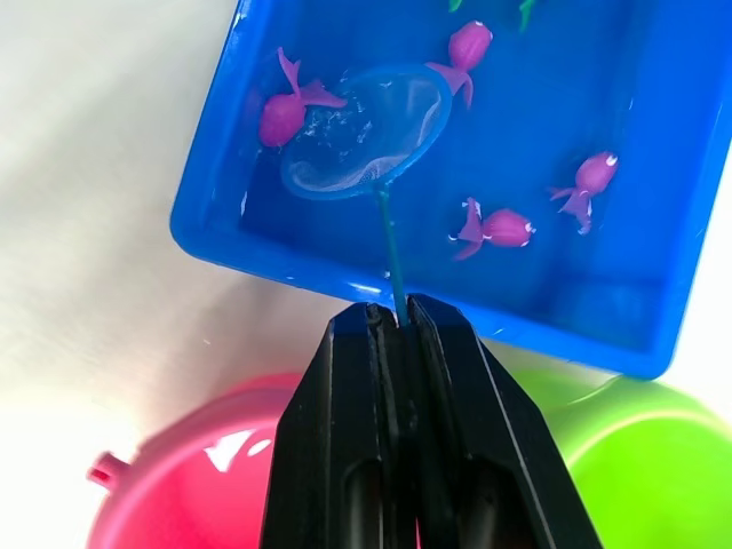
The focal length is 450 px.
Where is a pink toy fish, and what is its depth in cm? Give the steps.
Location: (471, 40)
Edge pixels: (449, 84), (492, 36)
Span in pixels = sqrt((492 - 449)**2 + (84 - 36)**2) = 64 px
Physical span ~ 3.1 cm
Depth = focal length * physical span / span in pixels = 450 * 3.1 / 64 = 21.8 cm
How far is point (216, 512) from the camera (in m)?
0.20
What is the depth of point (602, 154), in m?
0.22
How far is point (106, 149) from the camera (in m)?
0.20
